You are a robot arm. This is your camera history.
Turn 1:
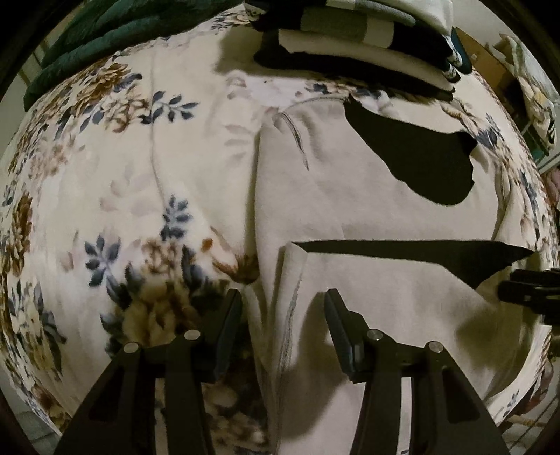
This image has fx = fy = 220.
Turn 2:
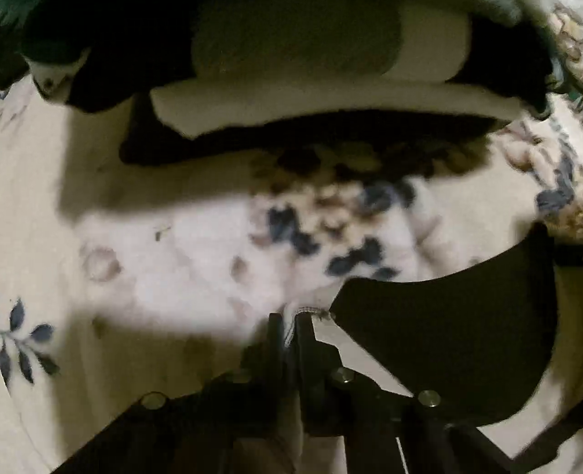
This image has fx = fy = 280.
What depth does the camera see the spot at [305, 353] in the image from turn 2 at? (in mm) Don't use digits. Ninety-seven millimetres
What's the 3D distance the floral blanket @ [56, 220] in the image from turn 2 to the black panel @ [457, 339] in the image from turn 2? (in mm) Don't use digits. Two hundred fifty-three millimetres
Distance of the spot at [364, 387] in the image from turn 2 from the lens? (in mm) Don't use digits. Seventy-five millimetres
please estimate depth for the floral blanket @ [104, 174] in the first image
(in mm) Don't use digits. One hundred sixty-two millimetres
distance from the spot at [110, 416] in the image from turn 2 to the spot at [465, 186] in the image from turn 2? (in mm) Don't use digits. Two hundred sixty-five millimetres
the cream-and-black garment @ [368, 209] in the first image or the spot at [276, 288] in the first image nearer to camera The spot at [276, 288] in the first image
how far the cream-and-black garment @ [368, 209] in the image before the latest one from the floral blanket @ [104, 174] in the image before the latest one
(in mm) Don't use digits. Two hundred sixty-three millimetres
